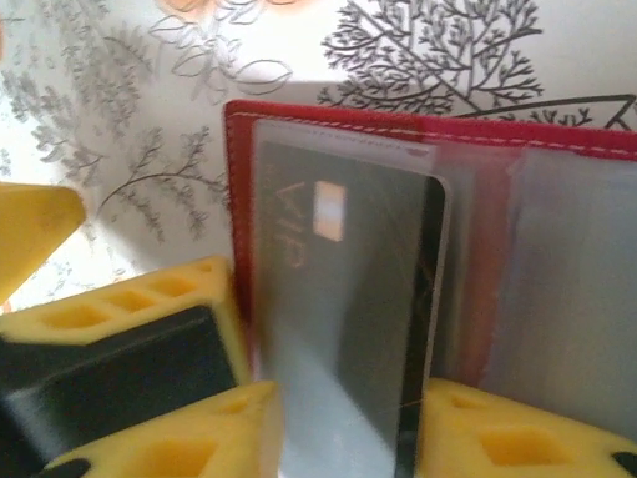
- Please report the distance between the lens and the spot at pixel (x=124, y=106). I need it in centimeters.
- 16.9 centimeters
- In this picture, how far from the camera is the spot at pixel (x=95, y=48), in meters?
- 0.176 meters
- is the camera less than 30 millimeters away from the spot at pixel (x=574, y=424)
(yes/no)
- No
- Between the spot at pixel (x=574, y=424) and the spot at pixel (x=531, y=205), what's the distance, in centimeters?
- 3.3 centimeters
